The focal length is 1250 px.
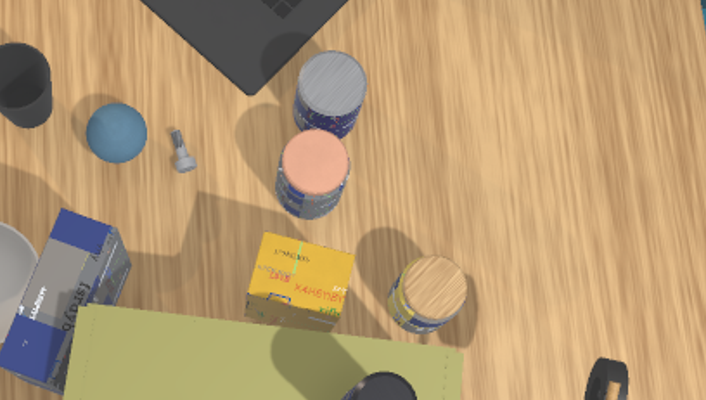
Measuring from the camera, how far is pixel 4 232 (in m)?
1.327

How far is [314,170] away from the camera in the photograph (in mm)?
1285

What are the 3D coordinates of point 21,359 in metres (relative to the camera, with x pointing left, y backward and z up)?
(0.302, -1.136, -0.145)

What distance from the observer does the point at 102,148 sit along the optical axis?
4.382 feet

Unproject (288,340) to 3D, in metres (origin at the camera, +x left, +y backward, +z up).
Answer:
(0.058, -1.123, -0.126)

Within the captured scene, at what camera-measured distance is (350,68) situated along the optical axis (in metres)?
1.325

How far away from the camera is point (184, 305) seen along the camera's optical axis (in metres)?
1.360

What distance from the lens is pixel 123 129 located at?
1.332m

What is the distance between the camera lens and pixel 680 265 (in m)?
1.428

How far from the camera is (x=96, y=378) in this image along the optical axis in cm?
109.8

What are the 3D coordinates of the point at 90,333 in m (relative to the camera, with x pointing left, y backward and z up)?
(0.233, -1.106, -0.118)

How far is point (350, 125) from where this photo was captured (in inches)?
54.45
